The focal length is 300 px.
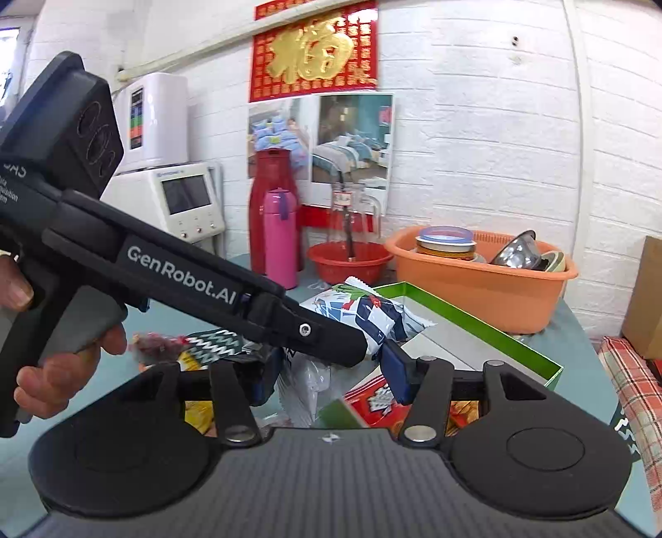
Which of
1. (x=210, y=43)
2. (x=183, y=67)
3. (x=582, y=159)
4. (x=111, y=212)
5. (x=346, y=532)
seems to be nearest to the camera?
(x=346, y=532)

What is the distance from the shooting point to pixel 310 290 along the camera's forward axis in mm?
624

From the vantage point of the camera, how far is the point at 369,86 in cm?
61.4

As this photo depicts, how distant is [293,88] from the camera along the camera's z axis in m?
0.687

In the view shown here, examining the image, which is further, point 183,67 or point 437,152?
point 183,67

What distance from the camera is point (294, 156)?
73.4 centimetres

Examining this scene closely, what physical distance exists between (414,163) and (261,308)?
64.1cm

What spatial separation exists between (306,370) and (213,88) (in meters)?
0.966

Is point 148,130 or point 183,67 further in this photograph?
point 183,67

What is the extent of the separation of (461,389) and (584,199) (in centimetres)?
68.0

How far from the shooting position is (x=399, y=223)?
703mm

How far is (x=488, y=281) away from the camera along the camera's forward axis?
0.401 meters

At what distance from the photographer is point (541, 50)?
0.430m

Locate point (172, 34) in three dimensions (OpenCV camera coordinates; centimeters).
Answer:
(-59.2, -87.0, 78.2)

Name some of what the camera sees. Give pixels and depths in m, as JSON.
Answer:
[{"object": "box", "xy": [476, 327], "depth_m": 0.350}]

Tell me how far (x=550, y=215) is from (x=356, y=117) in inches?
19.32

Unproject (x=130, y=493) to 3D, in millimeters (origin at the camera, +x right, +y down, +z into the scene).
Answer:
(-33, 37, 32)

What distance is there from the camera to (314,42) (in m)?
0.627
